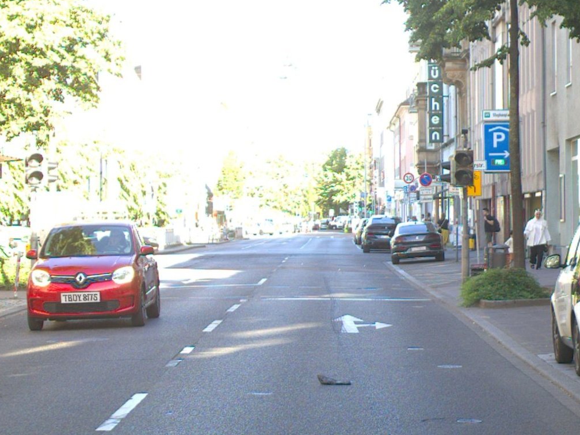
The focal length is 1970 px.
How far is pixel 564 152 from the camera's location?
181 feet

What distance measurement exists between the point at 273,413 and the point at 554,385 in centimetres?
380

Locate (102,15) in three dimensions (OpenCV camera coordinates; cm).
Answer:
(-522, -556, 5513)

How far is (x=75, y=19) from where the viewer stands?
179 ft

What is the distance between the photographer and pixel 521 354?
22.1 metres

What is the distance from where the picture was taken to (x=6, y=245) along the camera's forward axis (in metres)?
44.0

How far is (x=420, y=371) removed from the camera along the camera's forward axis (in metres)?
19.4

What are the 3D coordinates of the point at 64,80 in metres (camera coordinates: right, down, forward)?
(-5.30, -3.18, 46.58)

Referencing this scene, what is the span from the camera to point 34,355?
22094mm

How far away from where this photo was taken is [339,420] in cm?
1486

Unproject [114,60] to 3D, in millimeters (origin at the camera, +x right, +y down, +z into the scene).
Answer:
(-4935, -4388, 55628)

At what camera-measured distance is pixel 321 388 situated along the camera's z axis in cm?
1758

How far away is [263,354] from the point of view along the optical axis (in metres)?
21.6
